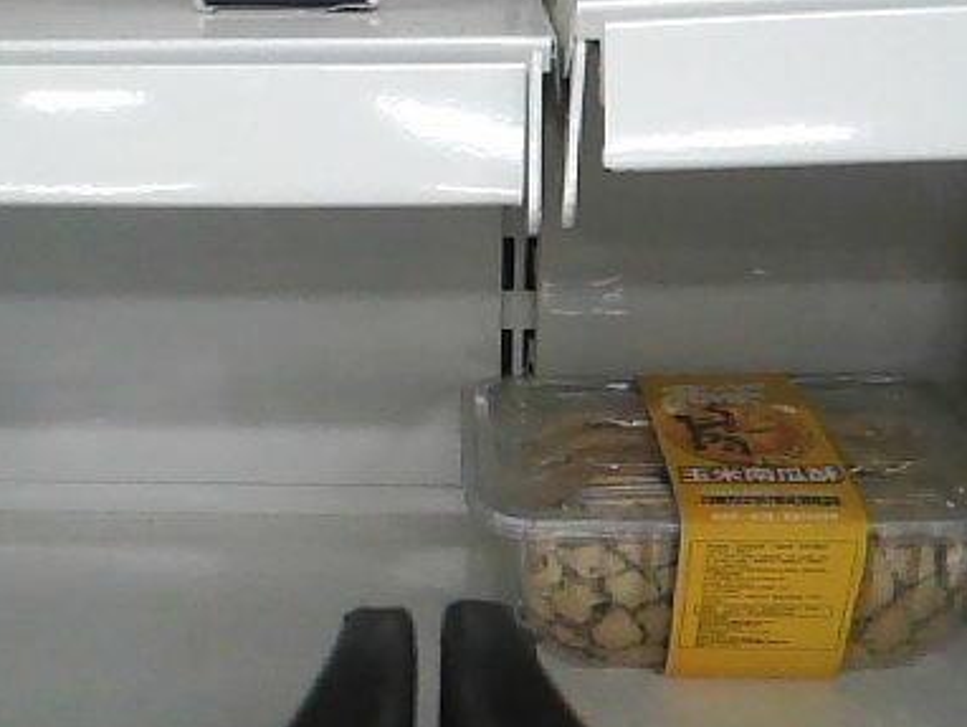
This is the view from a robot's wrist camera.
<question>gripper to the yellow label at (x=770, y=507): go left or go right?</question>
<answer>right</answer>
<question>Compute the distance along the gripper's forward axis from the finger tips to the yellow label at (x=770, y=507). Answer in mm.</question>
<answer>343 mm</answer>
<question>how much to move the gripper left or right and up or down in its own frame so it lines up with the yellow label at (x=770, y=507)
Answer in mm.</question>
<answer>right by 141 mm and down by 155 mm</answer>
